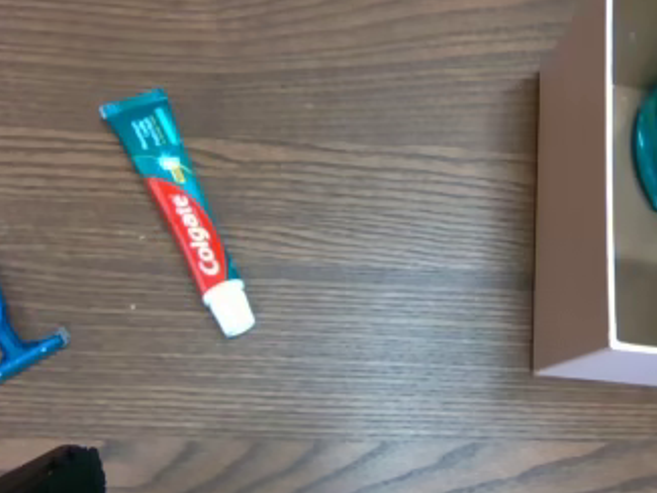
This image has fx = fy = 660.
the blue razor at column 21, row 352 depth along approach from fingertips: 18 cm.
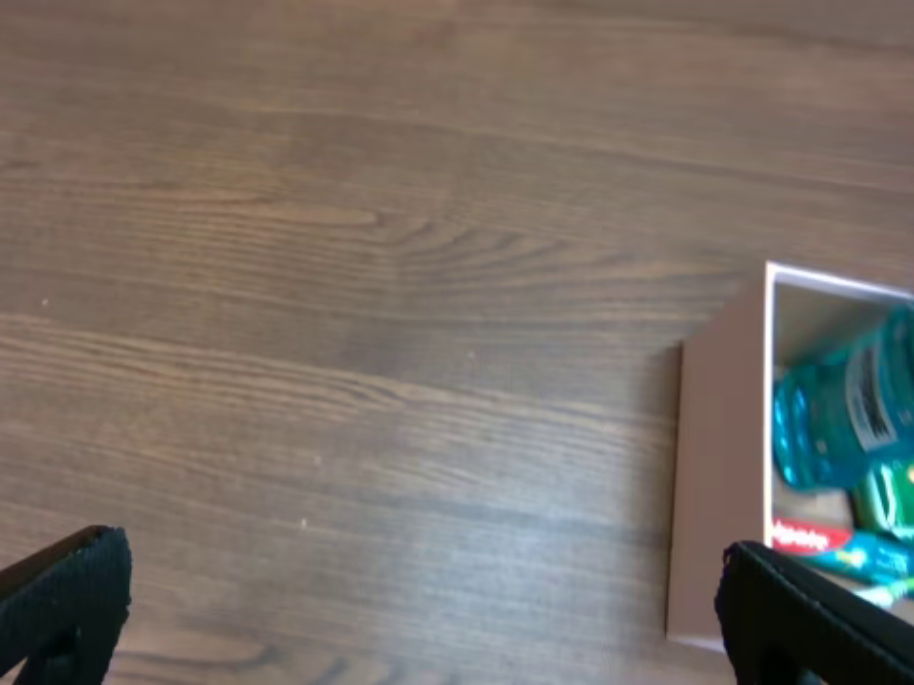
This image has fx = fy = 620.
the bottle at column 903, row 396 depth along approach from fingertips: 17 cm.
